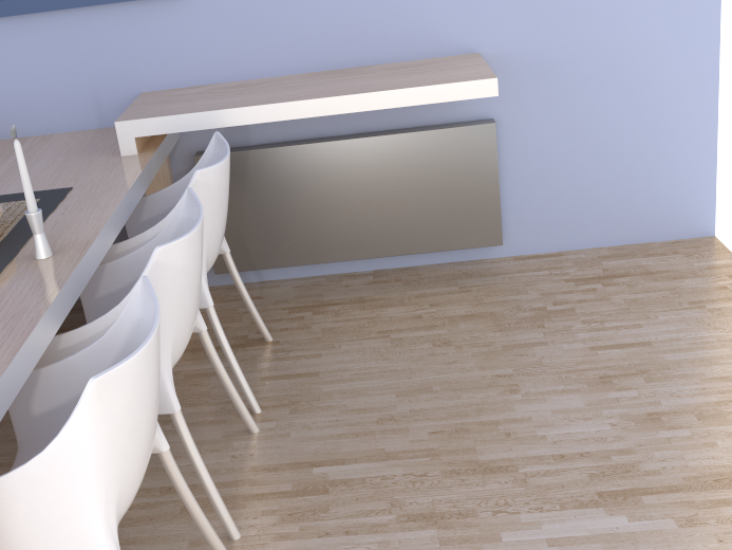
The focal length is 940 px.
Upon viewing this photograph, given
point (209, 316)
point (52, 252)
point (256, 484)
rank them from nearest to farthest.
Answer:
point (52, 252), point (256, 484), point (209, 316)

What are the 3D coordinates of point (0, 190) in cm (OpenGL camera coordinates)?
(-118, 27, -294)

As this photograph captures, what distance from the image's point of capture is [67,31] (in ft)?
11.3

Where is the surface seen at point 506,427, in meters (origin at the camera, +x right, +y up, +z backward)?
(0.40, -0.43, -2.73)

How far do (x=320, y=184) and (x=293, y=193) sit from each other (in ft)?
0.37

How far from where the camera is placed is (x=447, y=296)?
140 inches

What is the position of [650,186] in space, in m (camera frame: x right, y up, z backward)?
(1.11, 0.35, -3.74)

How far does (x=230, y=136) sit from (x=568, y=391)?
162 centimetres

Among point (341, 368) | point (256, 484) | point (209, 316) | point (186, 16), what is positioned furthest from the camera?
point (186, 16)

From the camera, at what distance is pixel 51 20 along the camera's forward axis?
11.2ft

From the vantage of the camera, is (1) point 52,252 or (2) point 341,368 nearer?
(1) point 52,252

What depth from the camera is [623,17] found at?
3475mm

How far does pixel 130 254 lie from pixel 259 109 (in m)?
0.79

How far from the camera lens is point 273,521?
2440mm

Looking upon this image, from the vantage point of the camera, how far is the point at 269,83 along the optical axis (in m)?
3.43

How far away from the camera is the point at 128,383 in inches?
65.4

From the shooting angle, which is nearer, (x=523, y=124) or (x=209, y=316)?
(x=209, y=316)

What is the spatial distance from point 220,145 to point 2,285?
3.32 feet

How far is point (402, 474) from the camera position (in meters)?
2.58

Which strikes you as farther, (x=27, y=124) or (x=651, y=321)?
(x=27, y=124)

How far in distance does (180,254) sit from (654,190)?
2228 mm

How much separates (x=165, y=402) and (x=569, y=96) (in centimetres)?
208

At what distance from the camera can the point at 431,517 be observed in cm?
240
